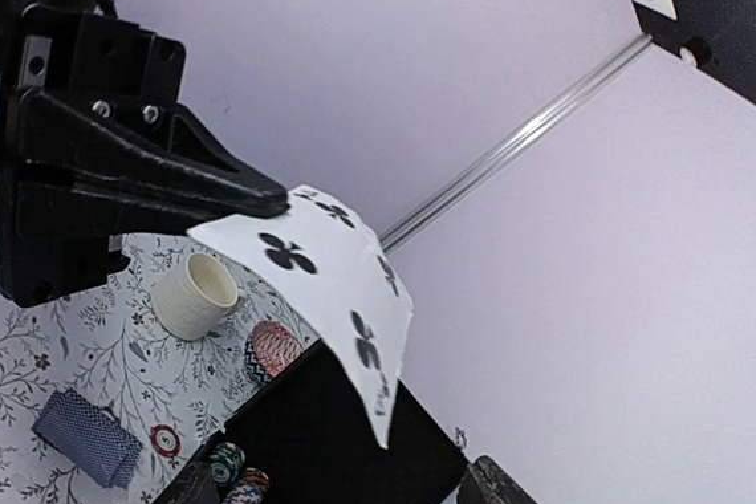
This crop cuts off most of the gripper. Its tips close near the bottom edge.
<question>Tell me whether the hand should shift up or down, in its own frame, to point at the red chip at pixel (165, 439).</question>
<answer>Down</answer>
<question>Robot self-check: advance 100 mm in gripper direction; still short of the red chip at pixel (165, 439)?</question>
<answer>Yes</answer>
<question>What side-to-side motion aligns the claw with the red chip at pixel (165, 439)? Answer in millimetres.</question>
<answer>193 mm left</answer>
